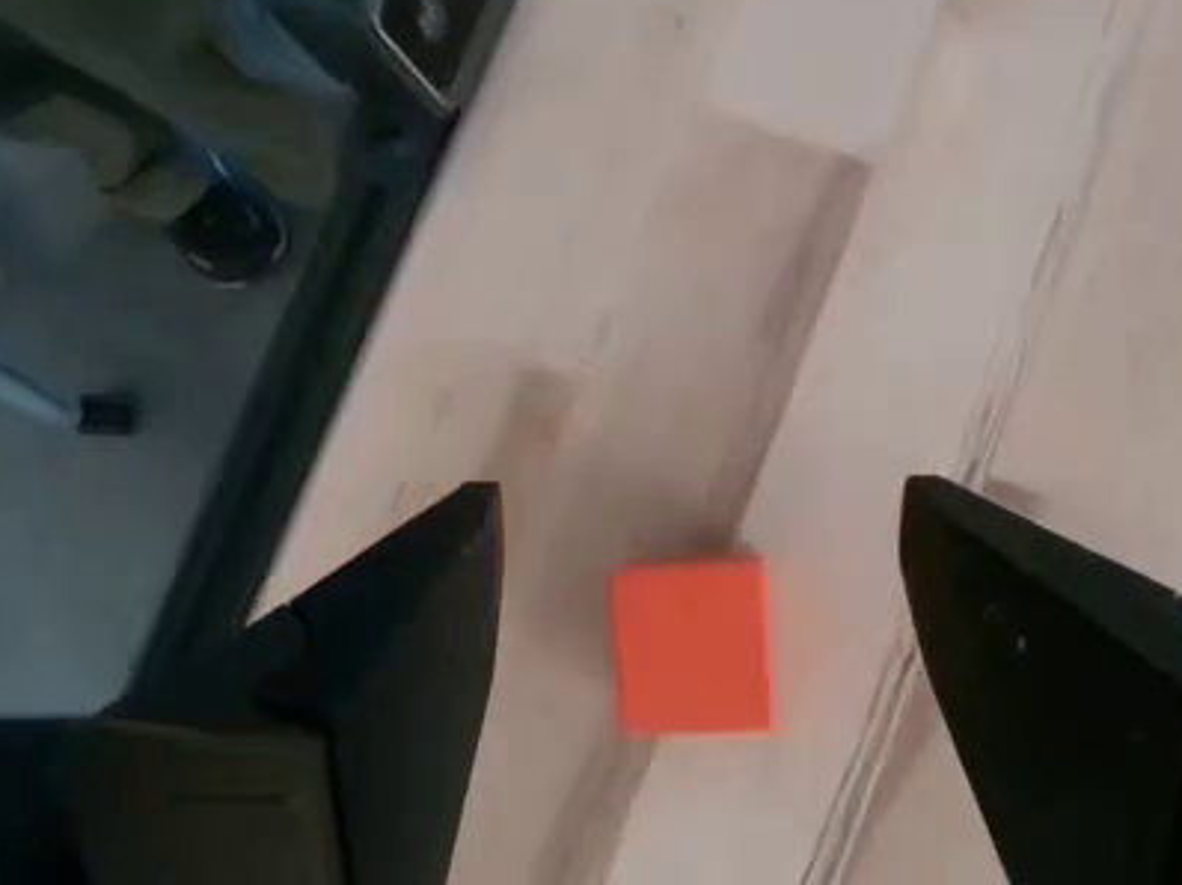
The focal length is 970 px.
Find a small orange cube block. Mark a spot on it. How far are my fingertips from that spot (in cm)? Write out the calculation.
Where the fingertips would meet: pixel (716, 517), depth ≈ 10.9 cm
Small orange cube block: pixel (684, 604), depth ≈ 17.8 cm
Ahead = object depth - fingertip depth = 17.8 - 10.9 = 6.9 cm
Right of the fingertips ≈ 0.1 cm
Down from the fingertips ≈ 2.8 cm
Straight-line distance = sqrt(ahead^2 + right^2 + down^2) = sqrt(6.9^2 + 0.1^2 + 2.8^2) = 7.4 cm
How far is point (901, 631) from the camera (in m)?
0.200
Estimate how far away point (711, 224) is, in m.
0.217
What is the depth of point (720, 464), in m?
0.209
